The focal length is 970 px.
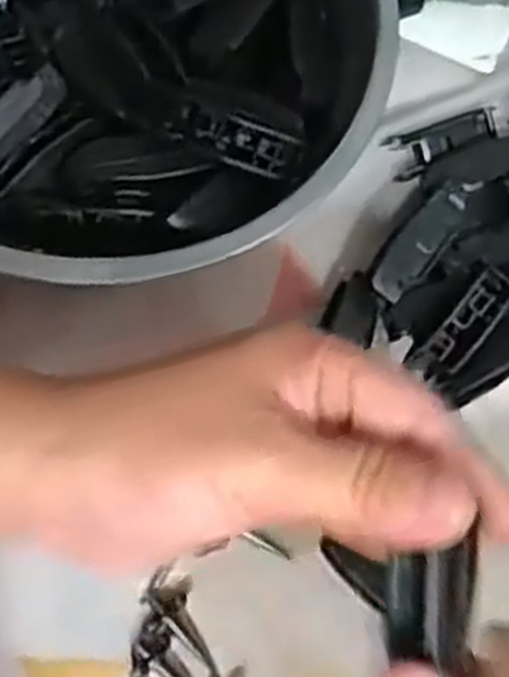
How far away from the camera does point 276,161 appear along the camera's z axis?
1.113ft

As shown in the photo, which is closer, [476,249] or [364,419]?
[364,419]

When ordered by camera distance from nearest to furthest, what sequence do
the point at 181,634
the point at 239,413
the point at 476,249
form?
the point at 239,413, the point at 181,634, the point at 476,249

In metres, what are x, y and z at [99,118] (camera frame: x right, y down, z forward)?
(-0.056, -0.080, 0.356)

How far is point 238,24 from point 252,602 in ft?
0.698

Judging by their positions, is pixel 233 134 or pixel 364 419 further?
pixel 233 134

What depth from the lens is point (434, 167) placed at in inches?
14.59

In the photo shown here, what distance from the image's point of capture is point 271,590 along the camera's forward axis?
1.108 ft

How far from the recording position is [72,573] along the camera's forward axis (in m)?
0.330

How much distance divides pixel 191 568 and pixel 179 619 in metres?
0.017

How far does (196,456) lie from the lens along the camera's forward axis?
0.750ft

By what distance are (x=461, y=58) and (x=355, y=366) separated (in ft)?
0.676

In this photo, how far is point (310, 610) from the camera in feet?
1.103

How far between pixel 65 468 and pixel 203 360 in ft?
0.137

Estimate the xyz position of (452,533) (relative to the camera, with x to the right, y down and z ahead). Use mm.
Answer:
(47, 46, 225)

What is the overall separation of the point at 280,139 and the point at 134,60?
6.7cm

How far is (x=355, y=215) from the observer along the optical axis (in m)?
0.378

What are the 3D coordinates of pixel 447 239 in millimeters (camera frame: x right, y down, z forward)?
(71, -36, 349)

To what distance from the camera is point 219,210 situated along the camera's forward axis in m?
0.334

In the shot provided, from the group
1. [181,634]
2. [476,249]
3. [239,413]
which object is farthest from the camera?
[476,249]

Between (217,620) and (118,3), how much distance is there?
225 mm

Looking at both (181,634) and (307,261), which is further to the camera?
(307,261)

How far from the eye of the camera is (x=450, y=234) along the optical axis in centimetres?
34.9
